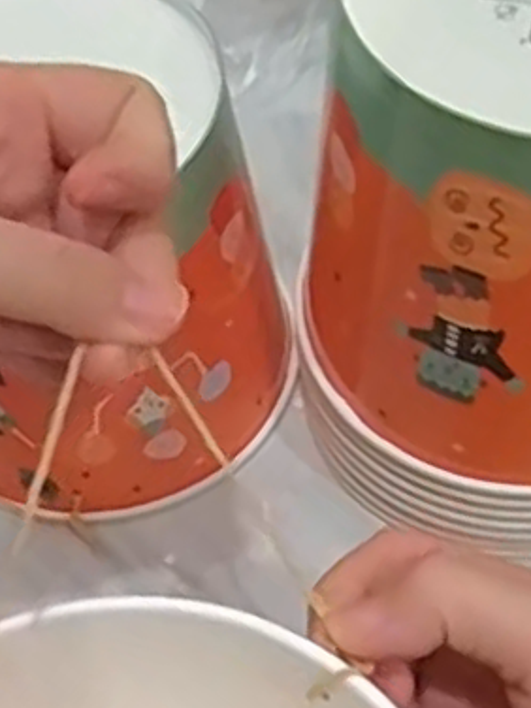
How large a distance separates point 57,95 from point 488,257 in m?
0.116

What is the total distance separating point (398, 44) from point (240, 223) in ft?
0.321

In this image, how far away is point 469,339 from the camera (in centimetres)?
31.1

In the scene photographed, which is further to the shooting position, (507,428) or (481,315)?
(507,428)

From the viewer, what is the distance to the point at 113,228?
10.67 inches

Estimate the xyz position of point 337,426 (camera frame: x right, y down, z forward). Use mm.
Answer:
(27, 27, 393)

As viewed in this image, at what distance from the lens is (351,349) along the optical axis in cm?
35.7

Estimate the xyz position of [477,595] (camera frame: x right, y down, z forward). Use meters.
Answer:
(0.047, 0.054, 0.229)

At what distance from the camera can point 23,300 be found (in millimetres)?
232

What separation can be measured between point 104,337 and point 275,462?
0.626 ft

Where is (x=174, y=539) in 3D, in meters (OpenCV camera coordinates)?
(-0.036, 0.074, 0.418)

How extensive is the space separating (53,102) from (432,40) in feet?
0.327

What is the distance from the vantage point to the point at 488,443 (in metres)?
0.341

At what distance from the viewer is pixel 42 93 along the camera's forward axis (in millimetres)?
258

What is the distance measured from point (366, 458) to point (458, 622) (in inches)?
6.38

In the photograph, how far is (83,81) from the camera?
26.3cm

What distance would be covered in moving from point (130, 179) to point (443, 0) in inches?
4.21

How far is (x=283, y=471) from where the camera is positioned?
422 millimetres

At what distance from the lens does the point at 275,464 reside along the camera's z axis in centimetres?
42.3
